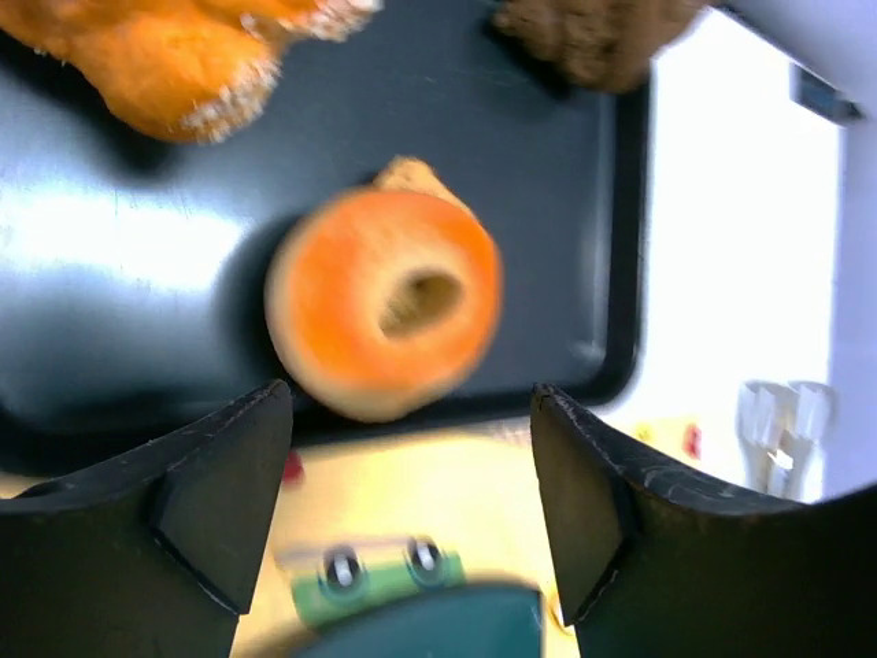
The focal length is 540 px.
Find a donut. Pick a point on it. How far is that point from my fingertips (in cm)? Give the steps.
Where the fingertips would meet: pixel (408, 394), depth ≈ 14.9 cm
Donut: pixel (384, 302), depth ≈ 19.1 cm
Ahead = object depth - fingertip depth = 19.1 - 14.9 = 4.2 cm
Right of the fingertips ≈ -1.0 cm
Down from the fingertips ≈ -2.8 cm
Straight-line distance = sqrt(ahead^2 + right^2 + down^2) = sqrt(4.2^2 + (-1.0)^2 + (-2.8)^2) = 5.1 cm
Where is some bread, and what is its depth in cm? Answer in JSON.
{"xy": [596, 39], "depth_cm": 26.6}
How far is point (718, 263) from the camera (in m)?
0.425
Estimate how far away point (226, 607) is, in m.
0.103
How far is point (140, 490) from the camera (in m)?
0.073
